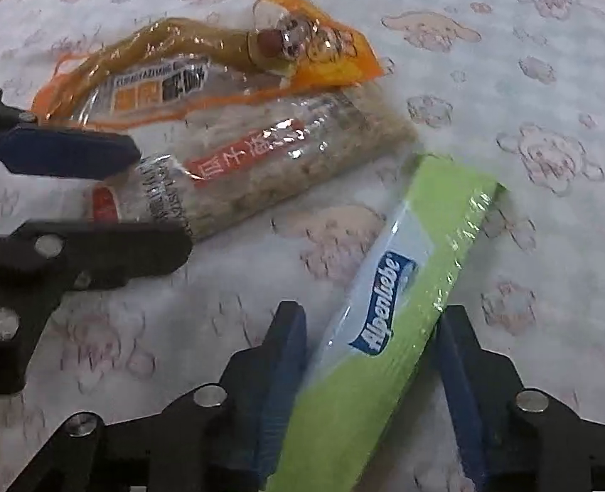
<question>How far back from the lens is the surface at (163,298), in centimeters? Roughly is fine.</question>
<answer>roughly 14 cm</answer>
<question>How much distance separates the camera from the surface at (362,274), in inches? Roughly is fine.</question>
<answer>roughly 5 in</answer>
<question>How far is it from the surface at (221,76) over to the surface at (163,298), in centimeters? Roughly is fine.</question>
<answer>roughly 10 cm</answer>
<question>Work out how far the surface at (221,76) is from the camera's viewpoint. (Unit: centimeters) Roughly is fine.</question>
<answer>roughly 18 cm</answer>
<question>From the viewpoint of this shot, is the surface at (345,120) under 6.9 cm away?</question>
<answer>no</answer>
